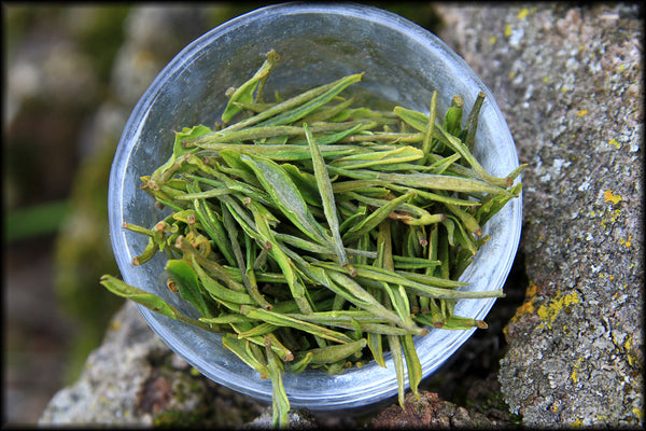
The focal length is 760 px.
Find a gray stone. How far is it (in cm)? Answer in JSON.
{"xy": [145, 386], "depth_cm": 14.7}
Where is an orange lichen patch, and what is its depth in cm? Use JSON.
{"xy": [556, 307], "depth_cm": 12.8}
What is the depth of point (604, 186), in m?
0.129
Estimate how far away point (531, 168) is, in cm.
13.9
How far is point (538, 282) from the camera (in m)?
0.132
